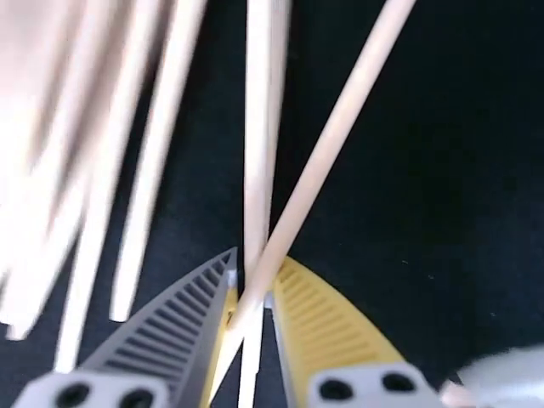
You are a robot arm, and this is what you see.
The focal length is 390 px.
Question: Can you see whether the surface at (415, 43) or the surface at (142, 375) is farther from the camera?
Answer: The surface at (415, 43).

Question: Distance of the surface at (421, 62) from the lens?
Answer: 4.1 inches.

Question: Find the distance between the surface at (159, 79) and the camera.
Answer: 4.2 inches.

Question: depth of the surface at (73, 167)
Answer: 4.7 inches.

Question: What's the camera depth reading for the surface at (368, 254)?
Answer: 5.2 inches.

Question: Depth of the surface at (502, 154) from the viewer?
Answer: 4.5 inches.

